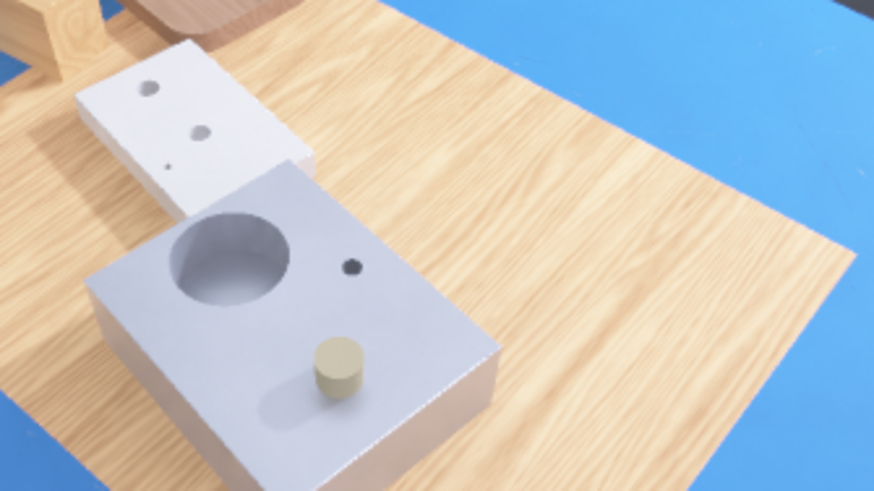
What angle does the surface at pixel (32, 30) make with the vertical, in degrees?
0
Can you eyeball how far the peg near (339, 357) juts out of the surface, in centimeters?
1.5
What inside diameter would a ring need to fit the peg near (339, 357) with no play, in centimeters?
2.0
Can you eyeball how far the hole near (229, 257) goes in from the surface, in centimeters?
2.9
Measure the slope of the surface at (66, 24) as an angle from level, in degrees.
90
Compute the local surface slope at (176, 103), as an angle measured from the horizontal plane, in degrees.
0
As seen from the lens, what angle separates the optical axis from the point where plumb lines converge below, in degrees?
40
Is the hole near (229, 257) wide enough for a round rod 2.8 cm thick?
Yes.
